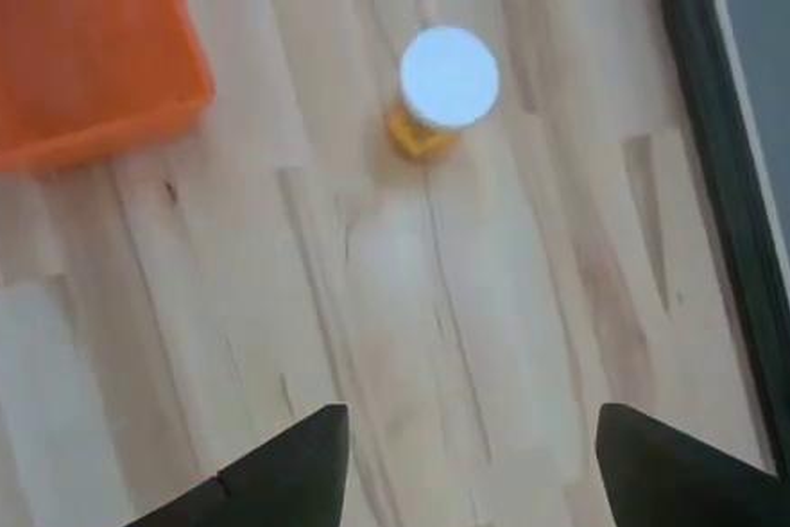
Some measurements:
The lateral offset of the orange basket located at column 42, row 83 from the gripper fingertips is 0.193 meters left.
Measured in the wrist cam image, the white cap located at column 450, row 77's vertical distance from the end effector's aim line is 0.068 meters up.
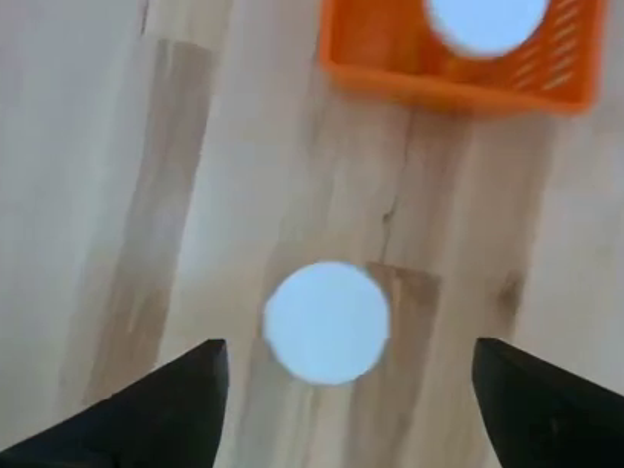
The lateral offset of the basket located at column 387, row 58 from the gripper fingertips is 0.027 meters right.
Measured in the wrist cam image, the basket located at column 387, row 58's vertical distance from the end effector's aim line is 0.072 meters up.
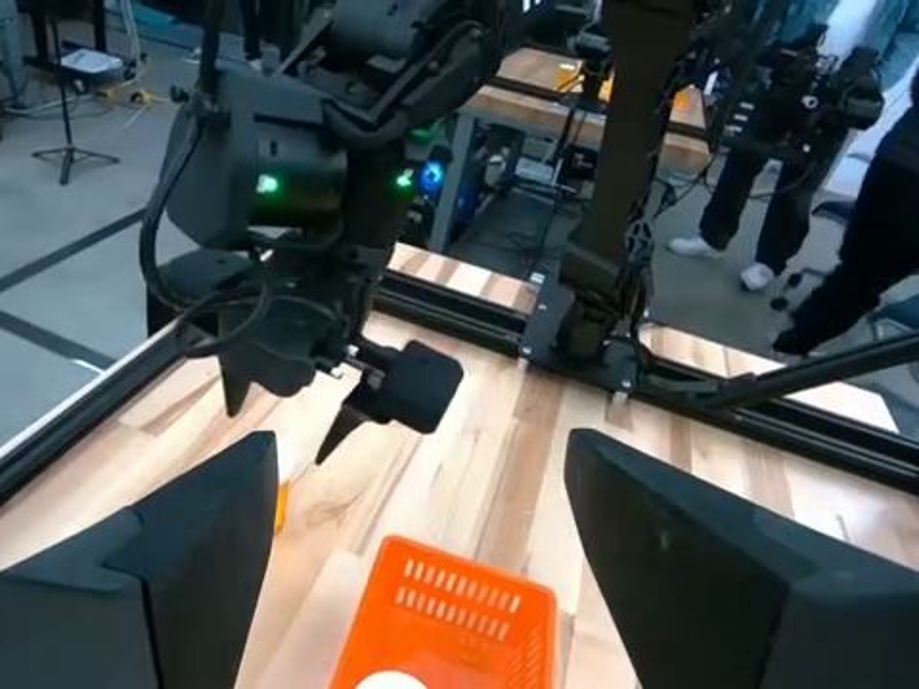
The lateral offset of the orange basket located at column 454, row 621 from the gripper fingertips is 0.044 meters right.
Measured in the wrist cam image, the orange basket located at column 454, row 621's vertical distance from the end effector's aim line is 0.254 meters down.
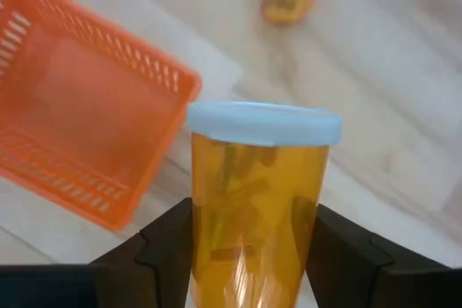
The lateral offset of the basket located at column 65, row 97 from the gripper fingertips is 0.132 meters left.
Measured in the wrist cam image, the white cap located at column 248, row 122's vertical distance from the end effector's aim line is 0.040 meters up.
